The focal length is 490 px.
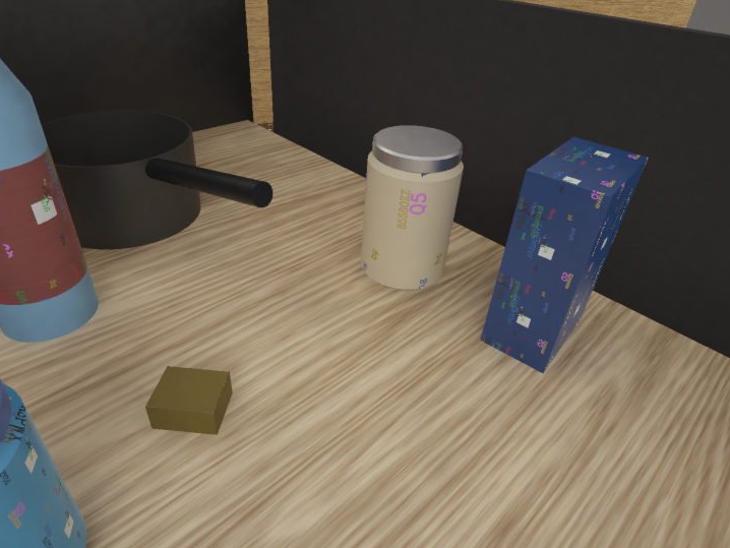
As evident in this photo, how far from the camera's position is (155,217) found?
0.517 meters

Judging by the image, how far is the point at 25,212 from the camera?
1.137 feet

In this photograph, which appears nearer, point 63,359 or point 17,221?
point 17,221

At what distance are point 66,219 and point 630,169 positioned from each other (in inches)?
16.96

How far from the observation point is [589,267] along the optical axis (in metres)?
0.364

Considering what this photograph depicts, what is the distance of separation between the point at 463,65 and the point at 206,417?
1.624 ft

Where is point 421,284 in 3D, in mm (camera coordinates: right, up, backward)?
(56, -10, -482)

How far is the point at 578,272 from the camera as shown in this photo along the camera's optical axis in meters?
0.350

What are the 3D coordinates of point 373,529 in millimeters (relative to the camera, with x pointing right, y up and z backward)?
(5, -154, -298)

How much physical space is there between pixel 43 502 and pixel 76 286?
221 millimetres

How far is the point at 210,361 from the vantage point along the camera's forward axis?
1.306 ft

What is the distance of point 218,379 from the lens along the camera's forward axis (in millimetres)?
352

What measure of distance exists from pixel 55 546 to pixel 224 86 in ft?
2.370

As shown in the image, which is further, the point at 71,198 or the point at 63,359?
the point at 71,198

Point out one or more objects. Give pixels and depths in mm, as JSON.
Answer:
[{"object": "pot", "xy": [135, 188], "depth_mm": 488}, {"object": "block", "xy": [190, 401], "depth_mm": 335}, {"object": "jar", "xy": [410, 205], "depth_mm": 427}, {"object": "box", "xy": [558, 247], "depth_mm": 350}]

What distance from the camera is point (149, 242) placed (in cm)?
52.9

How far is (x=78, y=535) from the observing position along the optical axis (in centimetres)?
26.5

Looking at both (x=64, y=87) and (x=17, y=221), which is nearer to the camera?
(x=17, y=221)
